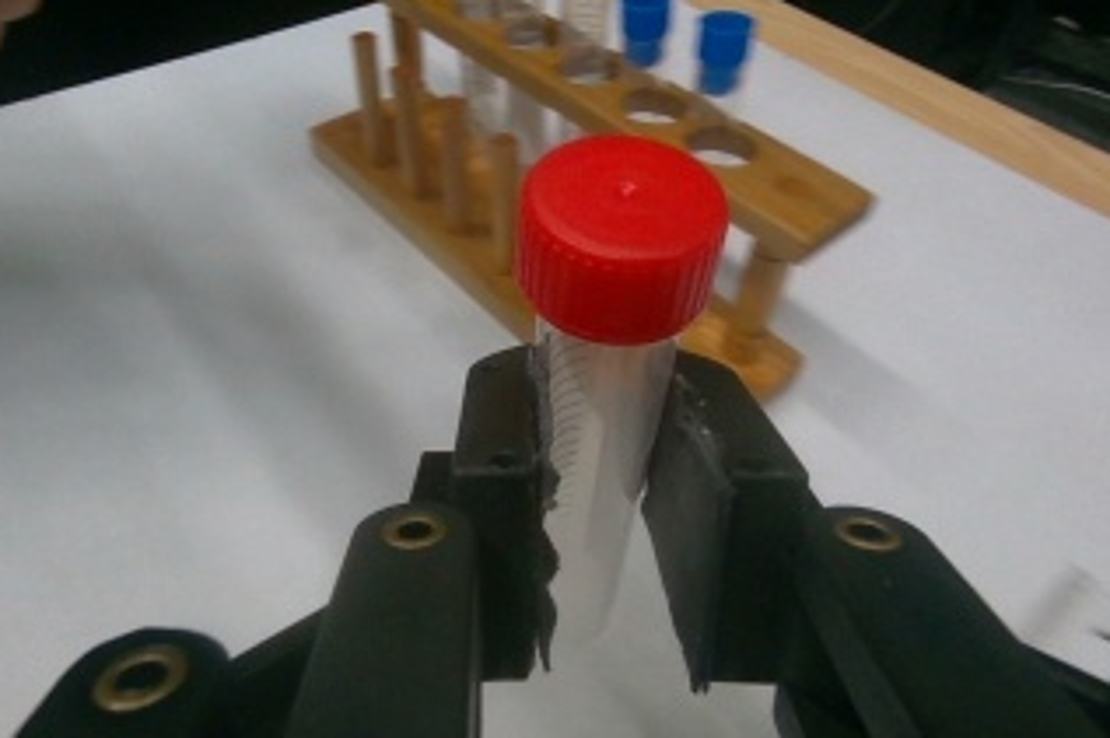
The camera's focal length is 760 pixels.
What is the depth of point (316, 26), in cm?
46.5
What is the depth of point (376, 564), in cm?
6.5
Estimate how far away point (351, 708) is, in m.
0.05
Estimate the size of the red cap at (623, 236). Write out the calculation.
Physical span ≈ 1.8 cm
Edge pixels: (623, 138), (623, 344)
Apparent span = 344 - 138 = 206 px
